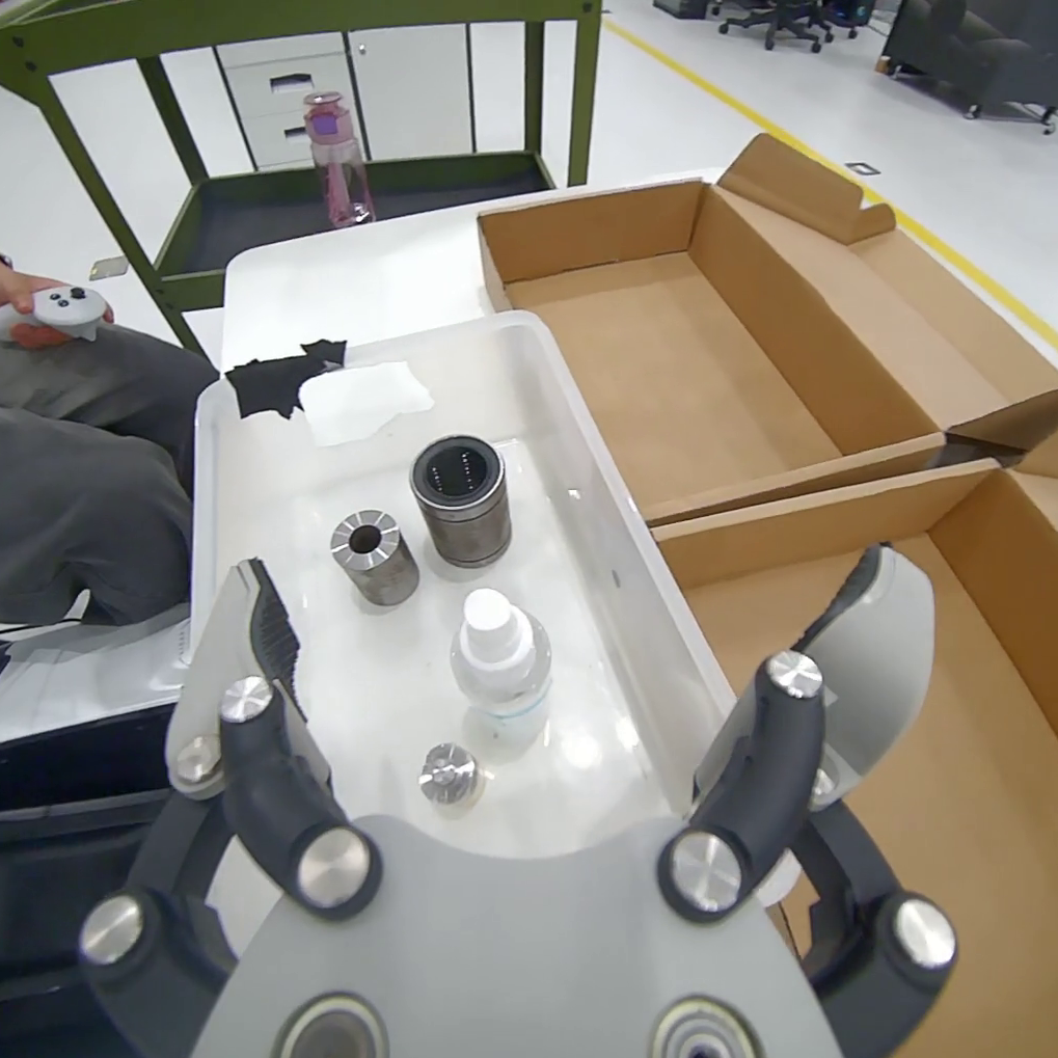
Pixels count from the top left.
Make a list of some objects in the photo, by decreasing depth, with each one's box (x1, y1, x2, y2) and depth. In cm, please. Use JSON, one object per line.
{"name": "pink water bottle", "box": [304, 91, 375, 227], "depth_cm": 71.6}
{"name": "small metal cylinder", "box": [411, 436, 512, 568], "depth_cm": 30.4}
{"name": "small metal cylinder", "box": [330, 510, 419, 606], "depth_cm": 28.5}
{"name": "white plastic tray", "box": [192, 313, 733, 857], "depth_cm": 27.0}
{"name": "small metal cylinder", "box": [418, 742, 483, 812], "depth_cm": 21.7}

